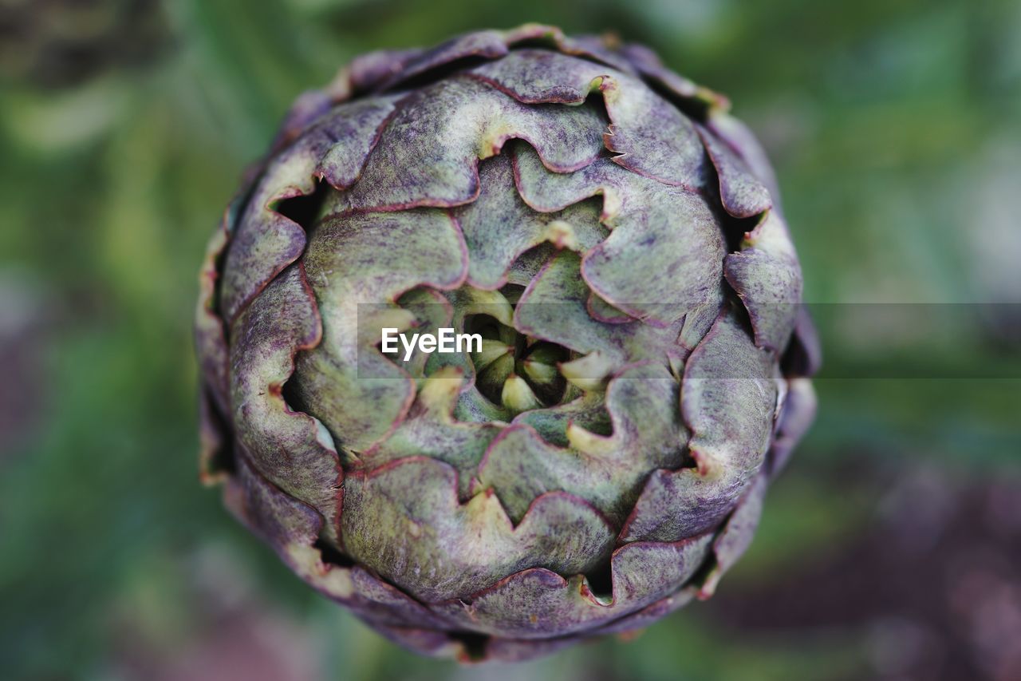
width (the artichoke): 4 inches
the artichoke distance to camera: 9 inches
